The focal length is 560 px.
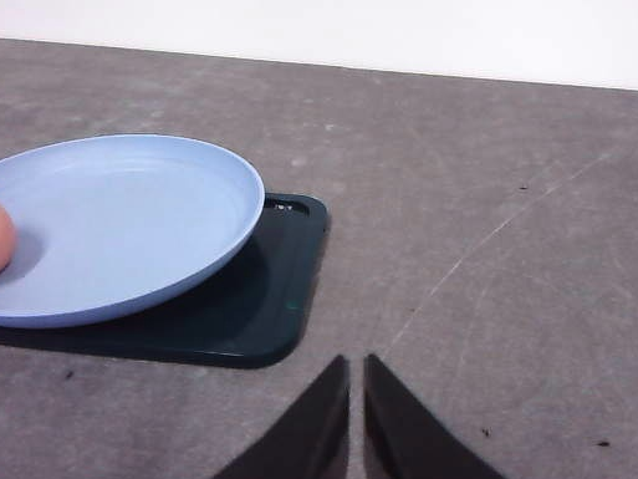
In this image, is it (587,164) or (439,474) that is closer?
(439,474)

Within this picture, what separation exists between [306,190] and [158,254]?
132 mm

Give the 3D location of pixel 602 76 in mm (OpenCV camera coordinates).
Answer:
(345, -199, 668)

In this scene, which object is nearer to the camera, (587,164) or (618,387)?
(618,387)

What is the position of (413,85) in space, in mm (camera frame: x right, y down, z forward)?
(111, -182, 655)

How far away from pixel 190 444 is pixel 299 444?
0.179m

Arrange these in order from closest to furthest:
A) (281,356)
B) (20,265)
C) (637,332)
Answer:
(281,356) → (637,332) → (20,265)

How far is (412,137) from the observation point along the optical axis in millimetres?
527

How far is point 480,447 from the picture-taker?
0.805ft

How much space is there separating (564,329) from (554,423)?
7.1cm

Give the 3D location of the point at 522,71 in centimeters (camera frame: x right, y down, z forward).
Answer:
(25.0, -20.6, 67.8)

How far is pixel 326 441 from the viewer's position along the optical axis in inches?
3.34

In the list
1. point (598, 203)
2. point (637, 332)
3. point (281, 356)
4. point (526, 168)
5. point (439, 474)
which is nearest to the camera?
point (439, 474)

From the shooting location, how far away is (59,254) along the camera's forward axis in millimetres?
346

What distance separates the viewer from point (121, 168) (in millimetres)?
418

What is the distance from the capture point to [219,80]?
63.8cm

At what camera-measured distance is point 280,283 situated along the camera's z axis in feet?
1.086

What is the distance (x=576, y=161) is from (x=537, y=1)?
9.69 inches

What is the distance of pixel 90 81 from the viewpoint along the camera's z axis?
61.6 cm

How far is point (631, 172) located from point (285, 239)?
32.2 cm

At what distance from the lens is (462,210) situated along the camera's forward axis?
416 millimetres

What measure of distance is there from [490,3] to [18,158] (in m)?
0.520

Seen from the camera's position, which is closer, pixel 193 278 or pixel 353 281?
pixel 193 278
